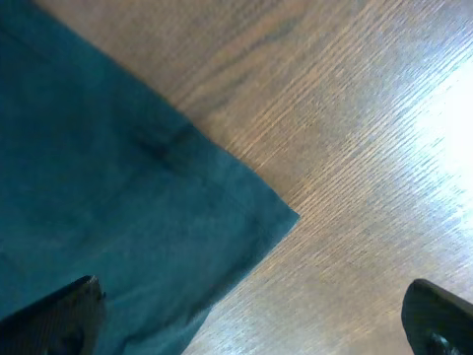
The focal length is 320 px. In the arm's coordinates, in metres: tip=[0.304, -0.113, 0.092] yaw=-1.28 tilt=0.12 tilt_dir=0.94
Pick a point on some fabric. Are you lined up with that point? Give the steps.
Fabric: pixel (93, 190)
Going straight down, the gripper lands at: (267, 178)
Offset right in the picture: about -0.113 m
Offset up in the picture: about -0.011 m
Picture right, in the arm's axes = (cos(yaw), sin(yaw)) = (cos(-1.28), sin(-1.28)) = (0.287, -0.958)
Picture up, in the arm's axes = (-sin(yaw), cos(yaw)) = (0.958, 0.287)
Move = offset right * picture right + offset up * picture up = -0.113 * (0.287, -0.958) + (-0.011) * (0.958, 0.287) = (-0.043, 0.105) m
Goal = tip + move = (0.304, -0.113) + (-0.043, 0.105) = (0.261, -0.008) m
Distance to move = sqrt((-0.043)^2 + 0.105^2) = 0.113 m
Lined up (within 0.02 m)? 0.113 >= 0.02, so no
